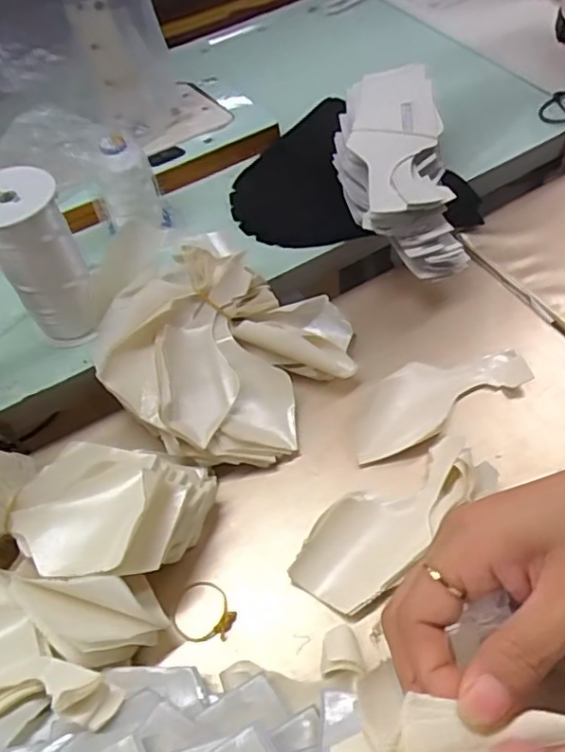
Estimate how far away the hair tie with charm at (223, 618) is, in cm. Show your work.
Edges: (170, 617), (237, 617)
True size ≈ 5.2 cm
Size in pixels = 237 − 170 = 67 px
Focal length ≈ 620 px
Distance = focal length × true size / size in pixels = 620 × 5.2 / 67 = 48.1 cm
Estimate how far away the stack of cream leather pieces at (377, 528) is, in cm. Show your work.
Edges: (308, 594), (464, 442)
True size ≈ 18.0 cm
Size in pixels = √((464 − 308)² + (594 − 442)²) = 218 px
Distance = focal length × true size / size in pixels = 620 × 18.0 / 218 = 51.2 cm
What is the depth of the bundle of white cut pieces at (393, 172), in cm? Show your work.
Edges: (378, 71), (419, 279)
True size ≈ 22.0 cm
Size in pixels = √((419 − 378)² + (279 − 71)²) = 212 px
Distance = focal length × true size / size in pixels = 620 × 22.0 / 212 = 64.3 cm
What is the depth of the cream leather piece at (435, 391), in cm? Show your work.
Edges: (354, 450), (519, 355)
True size ≈ 17.9 cm
Size in pixels = √((519 − 354)² + (450 − 355)²) = 190 px
Distance = focal length × true size / size in pixels = 620 × 17.9 / 190 = 58.4 cm
